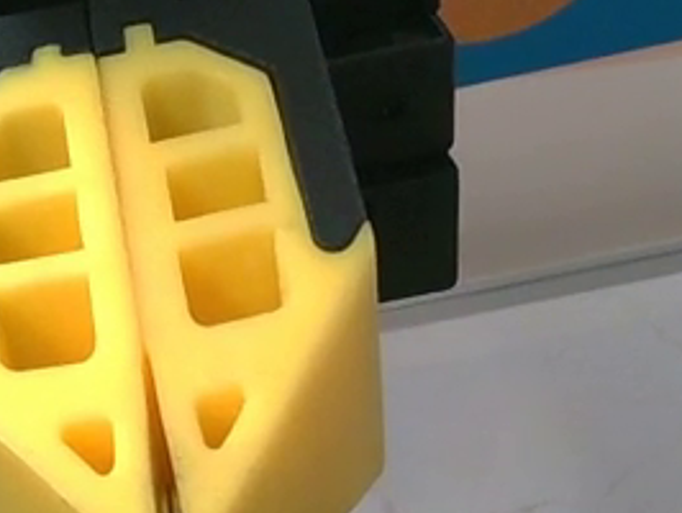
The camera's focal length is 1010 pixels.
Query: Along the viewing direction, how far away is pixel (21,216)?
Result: Depth: 0.107 m.
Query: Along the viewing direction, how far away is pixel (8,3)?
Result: Depth: 0.133 m.
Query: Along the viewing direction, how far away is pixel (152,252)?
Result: Depth: 0.104 m.
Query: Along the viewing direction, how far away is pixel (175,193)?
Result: Depth: 0.111 m.
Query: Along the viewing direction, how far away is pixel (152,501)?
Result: Depth: 0.089 m.
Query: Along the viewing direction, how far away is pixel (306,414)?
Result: Depth: 0.097 m.
